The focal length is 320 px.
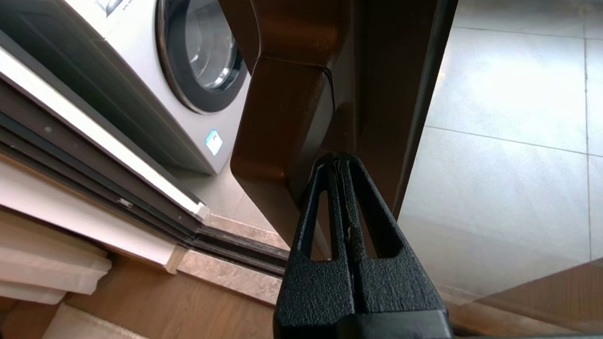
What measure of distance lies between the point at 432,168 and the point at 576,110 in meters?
0.62

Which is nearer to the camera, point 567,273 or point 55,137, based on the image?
point 55,137

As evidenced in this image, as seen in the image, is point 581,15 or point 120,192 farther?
point 581,15

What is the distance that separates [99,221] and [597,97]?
1.80m

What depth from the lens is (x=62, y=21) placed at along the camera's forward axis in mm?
733

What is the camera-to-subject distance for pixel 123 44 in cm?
82.1

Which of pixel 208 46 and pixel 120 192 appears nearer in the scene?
pixel 120 192

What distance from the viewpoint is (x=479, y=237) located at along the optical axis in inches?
41.75

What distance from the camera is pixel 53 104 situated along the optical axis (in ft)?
2.09

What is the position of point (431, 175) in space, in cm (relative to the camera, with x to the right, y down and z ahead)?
(49.8, 2.5, 120.1)

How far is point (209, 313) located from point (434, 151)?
105.3 centimetres

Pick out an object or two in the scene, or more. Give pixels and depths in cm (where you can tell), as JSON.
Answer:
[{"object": "floor track", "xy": [227, 244], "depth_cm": 126.6}, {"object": "dark bar handle", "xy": [288, 118]}]

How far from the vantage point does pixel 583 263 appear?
0.97m

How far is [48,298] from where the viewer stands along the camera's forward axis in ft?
3.84

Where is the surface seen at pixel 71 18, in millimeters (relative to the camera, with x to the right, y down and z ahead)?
(-508, -335, 715)

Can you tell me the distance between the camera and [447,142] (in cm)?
125.6

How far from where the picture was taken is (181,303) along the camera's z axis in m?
1.19

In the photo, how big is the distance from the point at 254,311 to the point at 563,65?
63.27 inches
